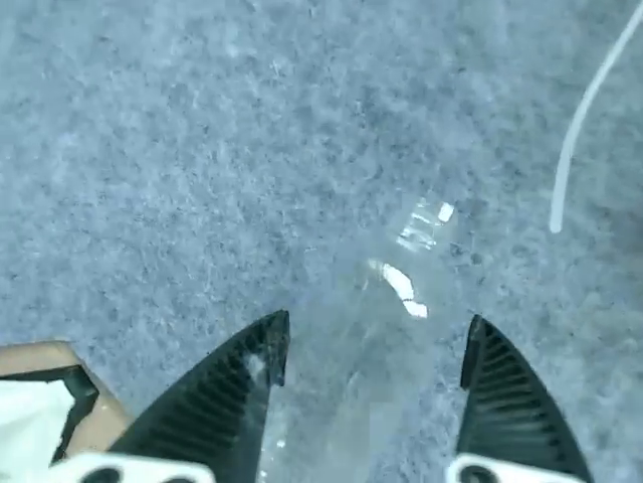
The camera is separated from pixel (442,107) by 153 millimetres.
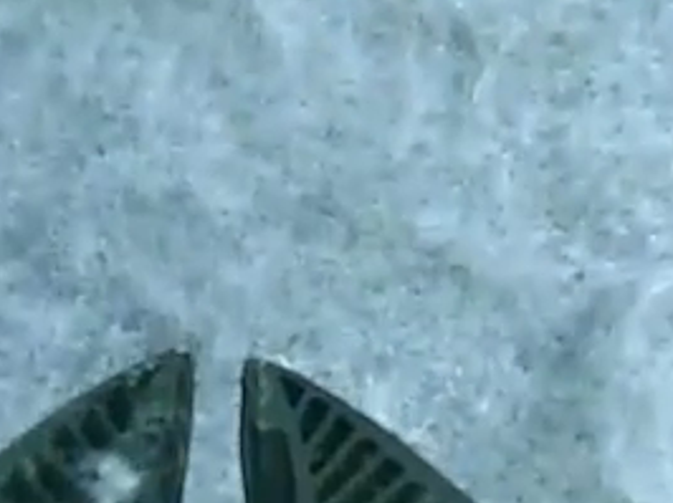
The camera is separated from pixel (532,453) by 139 millimetres.
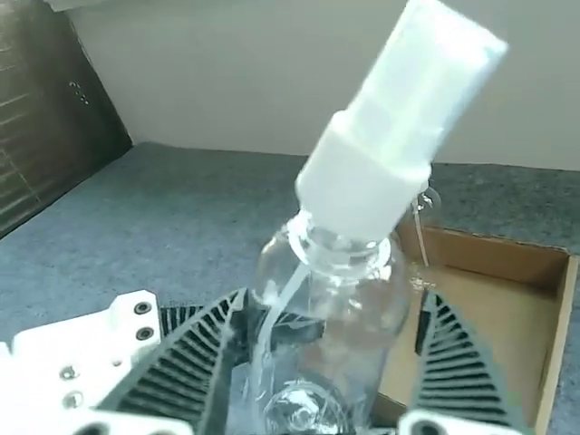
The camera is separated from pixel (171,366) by 90 millimetres.
